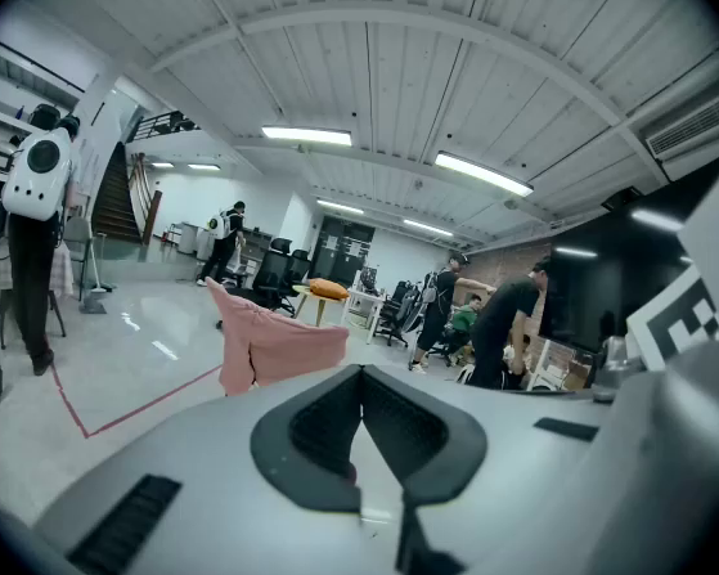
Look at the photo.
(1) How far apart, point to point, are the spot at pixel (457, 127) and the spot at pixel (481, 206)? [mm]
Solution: About 1968 millimetres.
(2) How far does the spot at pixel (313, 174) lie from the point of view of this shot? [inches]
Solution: About 149.4 inches.
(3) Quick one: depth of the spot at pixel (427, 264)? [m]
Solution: About 4.914 metres.
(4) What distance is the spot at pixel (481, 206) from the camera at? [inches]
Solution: About 124.4 inches.
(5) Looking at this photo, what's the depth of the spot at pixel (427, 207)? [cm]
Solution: About 407.6 centimetres.
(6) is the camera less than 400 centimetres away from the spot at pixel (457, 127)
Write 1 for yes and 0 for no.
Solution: 1
